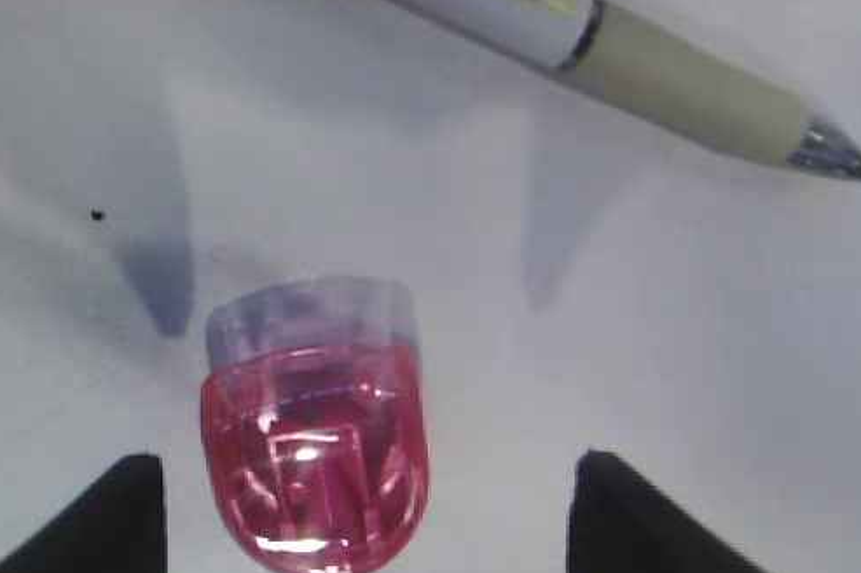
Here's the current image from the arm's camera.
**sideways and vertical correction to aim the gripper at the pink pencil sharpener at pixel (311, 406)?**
0.4 inches to the left, then 0.2 inches up

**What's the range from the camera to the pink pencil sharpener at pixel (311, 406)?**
5.5 inches

